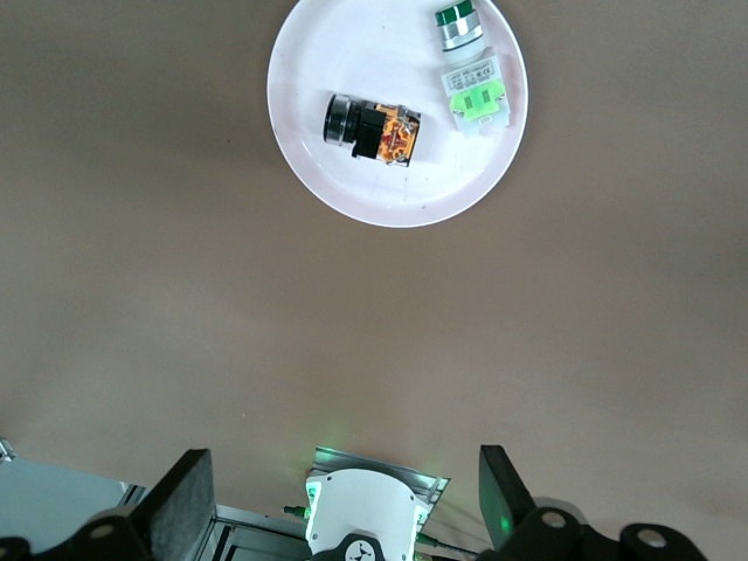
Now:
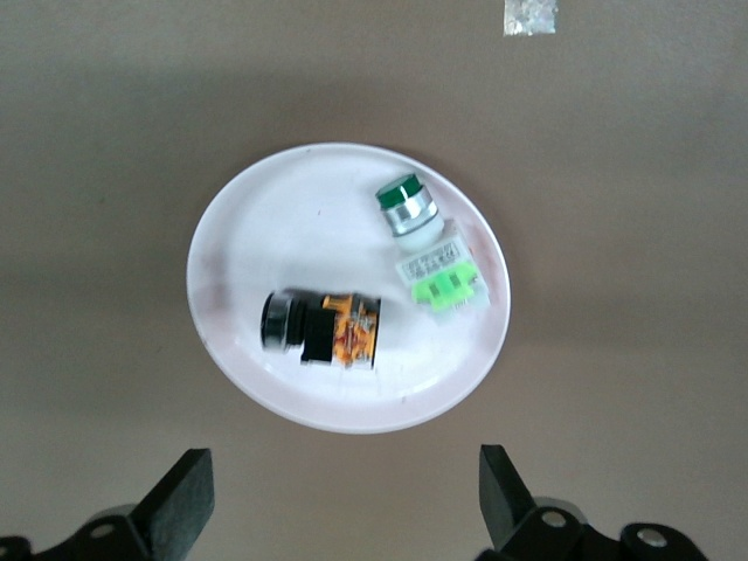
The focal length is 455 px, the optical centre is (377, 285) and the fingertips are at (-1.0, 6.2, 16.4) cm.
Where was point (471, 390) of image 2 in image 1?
[480, 199]
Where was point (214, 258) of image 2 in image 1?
[290, 58]
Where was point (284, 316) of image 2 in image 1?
[344, 114]
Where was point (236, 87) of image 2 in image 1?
out of view
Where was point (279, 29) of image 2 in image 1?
out of view
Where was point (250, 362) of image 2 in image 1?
[306, 158]
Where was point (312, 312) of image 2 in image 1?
[367, 112]
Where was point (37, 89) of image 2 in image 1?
out of view
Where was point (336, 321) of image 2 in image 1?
[385, 122]
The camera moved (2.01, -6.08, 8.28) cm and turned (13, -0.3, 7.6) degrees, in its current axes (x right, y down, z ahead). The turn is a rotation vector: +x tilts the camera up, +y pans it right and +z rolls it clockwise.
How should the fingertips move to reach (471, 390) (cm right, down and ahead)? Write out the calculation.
In image 1: (480, 199)
Lens distortion: small
With the camera's turn undone = (480, 199) rotated by (-13, 0.3, -7.6) degrees = (475, 290)
Parallax in y = 290 - 390 = -100 px
Pixels from centre = 290 - 285 = 5 px
Depth = (focal length * move down - pixels from centre * move ahead) / parallax = (455 * (-6.08) - 5 * 8.28) / (-100) = (-2766.4 - 41.4) / (-100) = -2807.8 / (-100) = 28.1 cm
Right of the camera = (x - centre x) * depth / focal length = (471 - 377) * 28.1 / 455 = 5.8 cm
Down from the camera = (y - centre y) * depth / focal length = (390 - 285) * 28.1 / 455 = 6.5 cm
Offset = (right, down, depth) - fingertips = (5.8, 6.5, 28.1) - (-1.0, 6.2, 16.4) = (6.8, 0.3, 11.7) cm
Between the fingers? no
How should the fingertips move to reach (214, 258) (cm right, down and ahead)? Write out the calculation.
In image 1: (290, 58)
Lens distortion: small
With the camera's turn undone = (290, 58) rotated by (-13, 0.3, -7.6) degrees = (279, 187)
Parallax in y = 187 - 258 = -71 px
Pixels from centre = 187 - 285 = -98 px
Depth = (focal length * move down - pixels from centre * move ahead) / parallax = (455 * (-6.08) - (-98) * 8.28) / (-71) = (-2766.4 - (-811.44)) / (-71) = -1954.96 / (-71) = 27.5 cm
Right of the camera = (x - centre x) * depth / focal length = (214 - 377) * 27.5 / 455 = -9.9 cm
Down from the camera = (y - centre y) * depth / focal length = (258 - 285) * 27.5 / 455 = -1.6 cm
Offset = (right, down, depth) - fingertips = (-9.9, -1.6, 27.5) - (-1.0, 6.2, 16.4) = (-8.9, -7.8, 11.1) cm
Between the fingers? no
